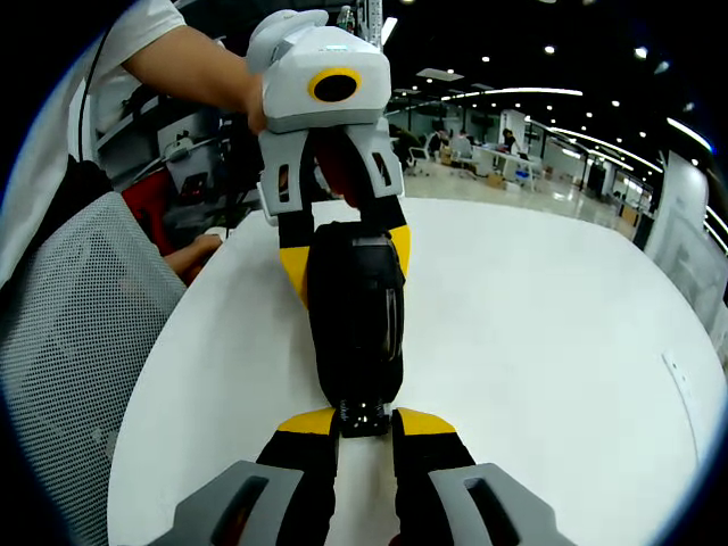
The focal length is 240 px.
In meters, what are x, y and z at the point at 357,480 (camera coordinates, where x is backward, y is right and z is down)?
(-0.098, -0.005, 0.102)

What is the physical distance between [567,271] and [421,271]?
0.227m

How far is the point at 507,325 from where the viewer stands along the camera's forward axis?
0.187m

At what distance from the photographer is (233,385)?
14.4 cm

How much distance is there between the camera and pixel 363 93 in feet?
0.355

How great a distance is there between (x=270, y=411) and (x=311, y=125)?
18.5 centimetres

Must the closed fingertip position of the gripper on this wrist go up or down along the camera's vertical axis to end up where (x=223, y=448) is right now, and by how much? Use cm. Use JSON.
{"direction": "down", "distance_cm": 3.7}

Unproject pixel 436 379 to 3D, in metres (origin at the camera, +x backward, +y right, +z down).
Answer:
(-0.152, 0.047, 0.062)

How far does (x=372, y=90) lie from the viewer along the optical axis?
108mm

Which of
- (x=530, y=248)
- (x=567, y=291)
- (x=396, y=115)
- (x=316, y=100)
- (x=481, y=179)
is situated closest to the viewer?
(x=316, y=100)

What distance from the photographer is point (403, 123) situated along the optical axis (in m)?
4.569

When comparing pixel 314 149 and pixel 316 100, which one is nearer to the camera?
pixel 316 100

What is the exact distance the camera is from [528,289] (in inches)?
8.93

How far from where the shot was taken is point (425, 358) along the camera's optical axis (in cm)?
16.6

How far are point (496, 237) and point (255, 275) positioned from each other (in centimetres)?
34.4

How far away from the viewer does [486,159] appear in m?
3.705

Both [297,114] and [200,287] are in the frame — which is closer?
[297,114]

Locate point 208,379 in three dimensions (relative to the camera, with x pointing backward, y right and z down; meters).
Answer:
(-0.145, -0.120, 0.069)

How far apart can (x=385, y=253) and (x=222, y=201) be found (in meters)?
1.122

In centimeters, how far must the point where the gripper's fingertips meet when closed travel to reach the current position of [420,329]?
8.0

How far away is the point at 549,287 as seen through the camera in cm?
22.9

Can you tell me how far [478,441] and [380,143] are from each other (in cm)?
20.3

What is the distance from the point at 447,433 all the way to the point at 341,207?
432 mm

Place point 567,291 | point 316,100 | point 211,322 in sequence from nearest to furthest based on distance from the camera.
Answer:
point 316,100, point 211,322, point 567,291

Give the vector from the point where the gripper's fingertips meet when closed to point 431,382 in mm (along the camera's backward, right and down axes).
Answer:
(-24, 39, 2)

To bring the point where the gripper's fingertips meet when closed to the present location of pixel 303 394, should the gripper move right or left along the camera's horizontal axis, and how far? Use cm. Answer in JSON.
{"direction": "left", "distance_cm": 4.6}

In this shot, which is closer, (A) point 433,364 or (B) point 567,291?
(A) point 433,364
